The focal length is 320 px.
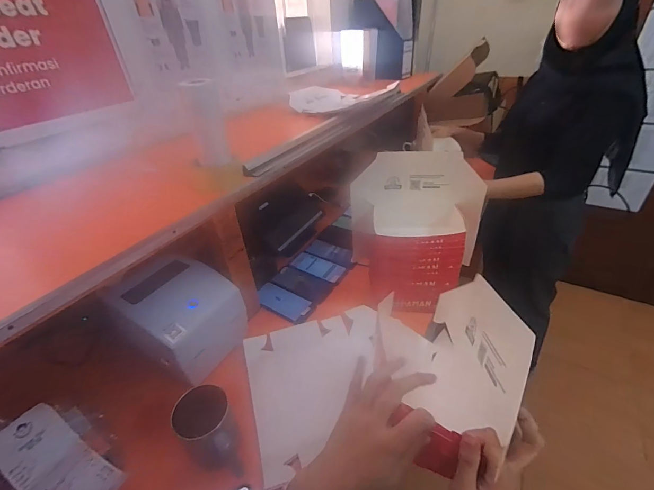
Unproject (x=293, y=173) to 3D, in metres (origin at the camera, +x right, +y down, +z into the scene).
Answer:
(-0.108, -0.229, 1.020)

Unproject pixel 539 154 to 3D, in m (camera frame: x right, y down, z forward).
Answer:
(0.681, -0.291, 1.014)

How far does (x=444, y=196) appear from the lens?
690mm

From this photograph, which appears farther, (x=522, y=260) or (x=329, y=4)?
(x=329, y=4)

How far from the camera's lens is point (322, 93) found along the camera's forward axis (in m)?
1.191

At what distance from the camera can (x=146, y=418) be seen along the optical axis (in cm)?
59.5

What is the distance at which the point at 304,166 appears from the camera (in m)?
1.049

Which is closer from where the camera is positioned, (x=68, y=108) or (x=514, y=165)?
(x=68, y=108)

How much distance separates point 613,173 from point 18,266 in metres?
1.639

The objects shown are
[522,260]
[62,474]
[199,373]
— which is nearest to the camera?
[62,474]

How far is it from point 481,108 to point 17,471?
5.304ft

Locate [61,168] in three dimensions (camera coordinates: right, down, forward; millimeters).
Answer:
(-638, -185, 762)

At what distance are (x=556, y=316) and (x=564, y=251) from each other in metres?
1.035

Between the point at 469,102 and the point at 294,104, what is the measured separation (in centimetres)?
74.9

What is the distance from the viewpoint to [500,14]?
1.561 metres

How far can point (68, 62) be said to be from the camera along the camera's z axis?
67.9cm

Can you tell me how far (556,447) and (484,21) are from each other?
7.454ft

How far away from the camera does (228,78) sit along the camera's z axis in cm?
102.3

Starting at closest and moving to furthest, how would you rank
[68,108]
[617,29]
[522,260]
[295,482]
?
[295,482], [68,108], [617,29], [522,260]

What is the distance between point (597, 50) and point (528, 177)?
1.154 feet

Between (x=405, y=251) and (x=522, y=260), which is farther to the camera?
(x=522, y=260)

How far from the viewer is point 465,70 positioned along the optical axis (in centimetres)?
129.5

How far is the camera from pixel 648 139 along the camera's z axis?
145.3 cm
